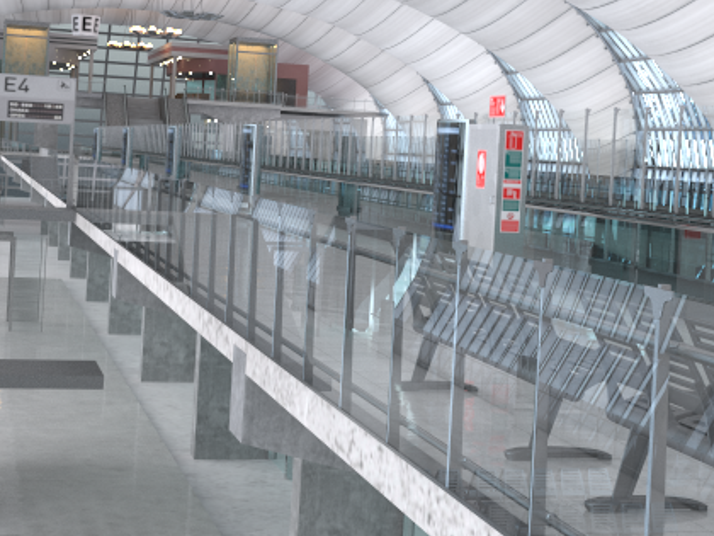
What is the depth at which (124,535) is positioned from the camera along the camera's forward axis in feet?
82.1

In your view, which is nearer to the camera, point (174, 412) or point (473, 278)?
point (473, 278)

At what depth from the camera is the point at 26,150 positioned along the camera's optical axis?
55503mm

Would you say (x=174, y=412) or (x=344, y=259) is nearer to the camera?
(x=344, y=259)

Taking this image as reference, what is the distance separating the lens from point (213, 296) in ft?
41.8

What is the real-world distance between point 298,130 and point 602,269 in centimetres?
2360

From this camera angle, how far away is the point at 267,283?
10498 mm

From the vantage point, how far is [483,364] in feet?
20.0

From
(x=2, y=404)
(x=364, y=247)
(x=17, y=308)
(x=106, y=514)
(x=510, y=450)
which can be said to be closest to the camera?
(x=510, y=450)

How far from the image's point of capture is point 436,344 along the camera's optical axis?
6.72m

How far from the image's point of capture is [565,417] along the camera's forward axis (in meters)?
5.27

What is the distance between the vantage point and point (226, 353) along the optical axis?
1208 cm

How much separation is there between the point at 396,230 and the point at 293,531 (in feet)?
50.5

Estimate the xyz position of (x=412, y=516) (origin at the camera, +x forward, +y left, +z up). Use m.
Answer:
(7.05, -0.26, -1.14)

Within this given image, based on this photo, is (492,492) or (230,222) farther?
(230,222)

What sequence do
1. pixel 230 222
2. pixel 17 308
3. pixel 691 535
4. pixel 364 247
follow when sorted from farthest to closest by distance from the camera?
pixel 17 308
pixel 230 222
pixel 364 247
pixel 691 535

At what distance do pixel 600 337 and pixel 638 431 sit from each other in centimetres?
41

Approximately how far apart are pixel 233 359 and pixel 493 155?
18.0 ft

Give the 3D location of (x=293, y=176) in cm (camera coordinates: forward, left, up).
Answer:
(3254, 137, 199)

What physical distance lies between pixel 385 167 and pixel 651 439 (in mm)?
26595

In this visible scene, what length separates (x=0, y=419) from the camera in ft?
113

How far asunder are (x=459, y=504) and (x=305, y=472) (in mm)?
15630

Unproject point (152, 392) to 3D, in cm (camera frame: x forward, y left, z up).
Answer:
(3971, 530, -319)
